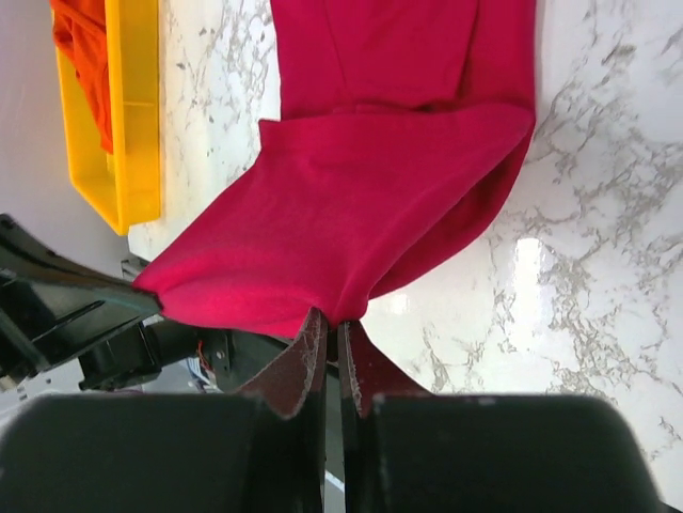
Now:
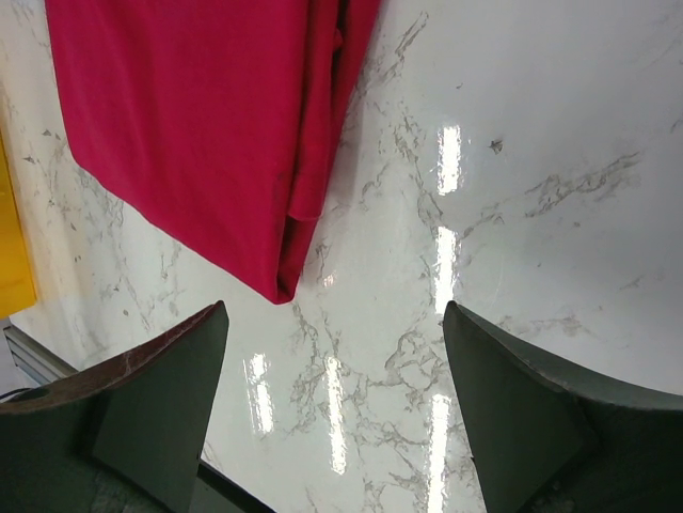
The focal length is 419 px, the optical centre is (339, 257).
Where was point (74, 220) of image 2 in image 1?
[213, 112]
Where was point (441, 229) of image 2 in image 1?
out of view
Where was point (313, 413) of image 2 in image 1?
hidden
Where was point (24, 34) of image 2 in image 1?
out of view
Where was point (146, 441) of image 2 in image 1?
on the gripper
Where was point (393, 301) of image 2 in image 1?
[551, 59]
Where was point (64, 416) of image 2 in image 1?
on the gripper
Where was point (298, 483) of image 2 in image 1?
[415, 326]
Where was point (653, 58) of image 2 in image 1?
out of view
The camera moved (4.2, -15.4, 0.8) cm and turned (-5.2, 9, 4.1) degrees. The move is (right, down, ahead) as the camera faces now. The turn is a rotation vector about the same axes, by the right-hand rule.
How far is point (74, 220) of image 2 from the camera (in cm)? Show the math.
Match in image 1: (213, 112)
Lens distortion: small
Corrected for the turn = (213, 112) rotated by (5.2, -9, -4.1) degrees = (118, 69)
Parallax in y = 69 − 220 = -151 px
Pixels from centre = 69 − 257 = -188 px
Depth = (focal length × move down − pixels from centre × move ahead) ÷ parallax = (419 × (-15.4) − (-188) × 0.8) ÷ (-151) = (-6452.6 − (-150.4)) ÷ (-151) = -6302.2 ÷ (-151) = 41.7 cm
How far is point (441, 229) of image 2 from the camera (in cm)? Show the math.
Match in image 1: out of view, so can't triangulate
Depth by eye ≈ 18.6 cm
